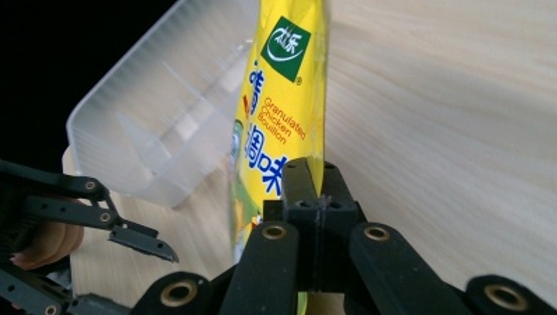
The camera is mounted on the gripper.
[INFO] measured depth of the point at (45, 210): 16.9cm
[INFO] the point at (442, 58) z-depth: 24.2cm
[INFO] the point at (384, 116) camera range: 24.1cm
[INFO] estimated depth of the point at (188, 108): 39.1cm
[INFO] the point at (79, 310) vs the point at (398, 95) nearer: The point at (79, 310)
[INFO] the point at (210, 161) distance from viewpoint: 29.7cm
